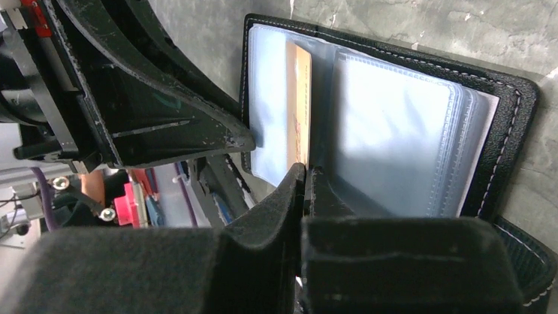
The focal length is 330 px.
In the photo, the card holder seen at (487,98) is found to the right of the gripper.
Measured from the fingertips, the tan-orange credit card is 0.053 meters away.
The card holder seen at (487,98) has a depth from the camera of 0.092 meters.
